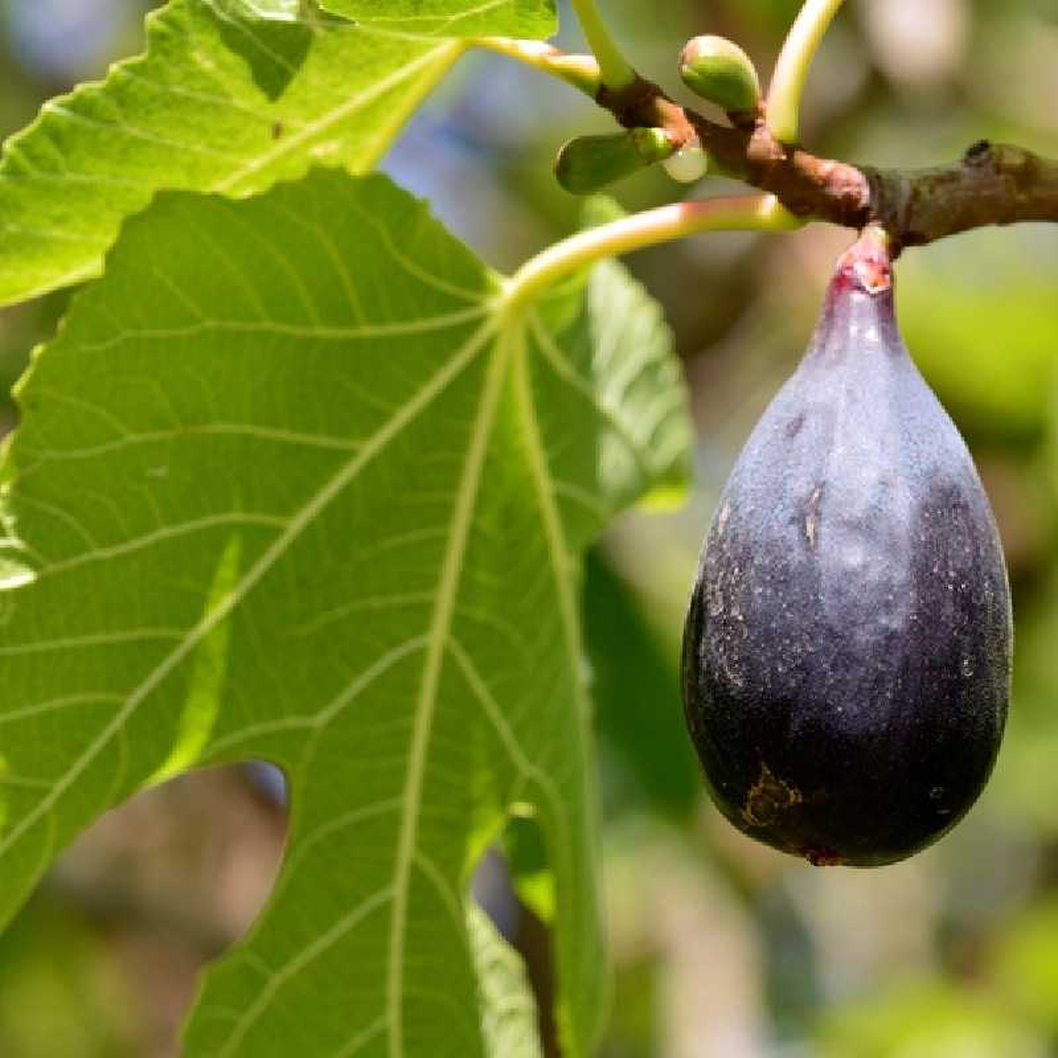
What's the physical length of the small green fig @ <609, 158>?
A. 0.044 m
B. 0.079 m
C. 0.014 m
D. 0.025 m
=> C
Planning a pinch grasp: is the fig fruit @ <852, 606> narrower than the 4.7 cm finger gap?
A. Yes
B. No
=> A
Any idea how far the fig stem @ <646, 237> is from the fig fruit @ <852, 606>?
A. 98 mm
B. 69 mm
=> B
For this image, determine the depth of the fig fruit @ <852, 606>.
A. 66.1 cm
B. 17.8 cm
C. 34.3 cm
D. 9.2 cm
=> C
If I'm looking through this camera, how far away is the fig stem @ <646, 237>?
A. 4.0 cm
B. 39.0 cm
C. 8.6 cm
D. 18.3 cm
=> B
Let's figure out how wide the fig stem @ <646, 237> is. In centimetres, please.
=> 0.4 cm
